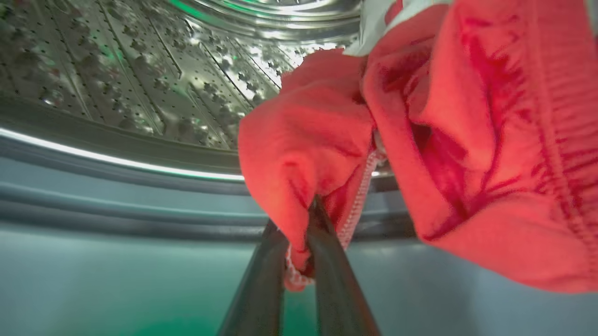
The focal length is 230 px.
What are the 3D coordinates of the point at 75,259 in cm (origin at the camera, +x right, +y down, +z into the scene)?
(-9.7, 4.1, 9.4)

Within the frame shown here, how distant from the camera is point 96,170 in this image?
114mm

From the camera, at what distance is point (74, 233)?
9.8 cm

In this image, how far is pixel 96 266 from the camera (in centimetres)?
9.7

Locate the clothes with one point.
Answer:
(467, 140)

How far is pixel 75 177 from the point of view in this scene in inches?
4.24

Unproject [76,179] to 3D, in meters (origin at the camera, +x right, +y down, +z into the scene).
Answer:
(-0.109, 0.007, 0.108)

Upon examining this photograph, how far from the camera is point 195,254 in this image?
0.12 metres

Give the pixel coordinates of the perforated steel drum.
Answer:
(140, 70)

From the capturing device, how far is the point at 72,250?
0.10 metres

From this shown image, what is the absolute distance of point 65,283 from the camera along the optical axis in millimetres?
89

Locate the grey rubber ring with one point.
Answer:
[140, 205]

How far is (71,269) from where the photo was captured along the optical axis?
0.09m
